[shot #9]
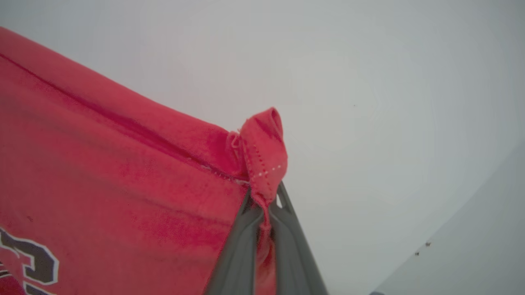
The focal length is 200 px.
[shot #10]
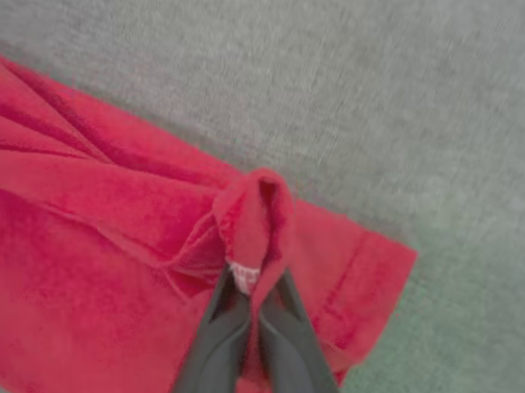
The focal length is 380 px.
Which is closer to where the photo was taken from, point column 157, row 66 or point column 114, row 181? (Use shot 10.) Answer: Of point column 157, row 66 and point column 114, row 181, the lower depth value goes to point column 114, row 181.
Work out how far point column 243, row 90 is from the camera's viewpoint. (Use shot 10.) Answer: Seen from the camera, point column 243, row 90 lies at a depth of 0.143 m.
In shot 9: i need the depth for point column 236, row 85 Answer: The distance between the camera and point column 236, row 85 comes out to 0.372 m.
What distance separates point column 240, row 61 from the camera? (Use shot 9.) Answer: In camera coordinates, point column 240, row 61 has a depth of 0.368 m.
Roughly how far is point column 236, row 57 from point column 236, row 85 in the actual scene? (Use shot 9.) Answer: From point column 236, row 57 to point column 236, row 85 it is 0.050 m.
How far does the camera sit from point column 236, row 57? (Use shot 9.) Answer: The range from the camera to point column 236, row 57 is 0.367 m.
